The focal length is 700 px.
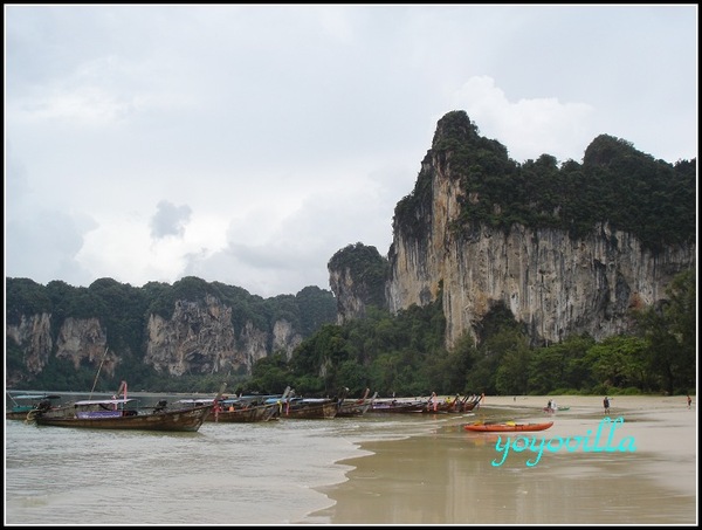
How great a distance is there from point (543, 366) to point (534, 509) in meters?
44.9

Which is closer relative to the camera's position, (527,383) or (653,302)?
(527,383)

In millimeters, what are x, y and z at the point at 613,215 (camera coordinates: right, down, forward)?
(24955, -4669, 66438)

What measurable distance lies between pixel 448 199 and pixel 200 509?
65.8 m

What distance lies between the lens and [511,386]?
5284 cm

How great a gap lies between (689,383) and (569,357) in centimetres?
1417

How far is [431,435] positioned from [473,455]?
7.08m

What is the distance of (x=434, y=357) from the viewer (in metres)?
67.3

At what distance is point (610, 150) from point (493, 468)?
7490cm

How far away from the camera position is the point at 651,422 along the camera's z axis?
68.9 ft

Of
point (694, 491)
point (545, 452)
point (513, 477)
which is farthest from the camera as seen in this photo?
point (545, 452)

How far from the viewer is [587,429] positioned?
19.7 meters

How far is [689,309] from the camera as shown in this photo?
3494cm

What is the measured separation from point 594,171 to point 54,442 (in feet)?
207

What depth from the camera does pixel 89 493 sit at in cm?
1060

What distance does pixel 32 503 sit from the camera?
9.70m

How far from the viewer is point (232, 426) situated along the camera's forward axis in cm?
3147

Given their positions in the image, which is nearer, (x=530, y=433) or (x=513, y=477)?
(x=513, y=477)

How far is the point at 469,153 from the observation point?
71750 millimetres

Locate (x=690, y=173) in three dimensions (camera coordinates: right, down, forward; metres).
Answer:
(35.02, -9.40, 72.06)

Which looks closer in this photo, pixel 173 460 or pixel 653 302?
pixel 173 460

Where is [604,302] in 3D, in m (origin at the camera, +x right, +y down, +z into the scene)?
(23.61, 3.49, 65.19)

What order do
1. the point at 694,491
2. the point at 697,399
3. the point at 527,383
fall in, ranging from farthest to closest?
1. the point at 527,383
2. the point at 694,491
3. the point at 697,399
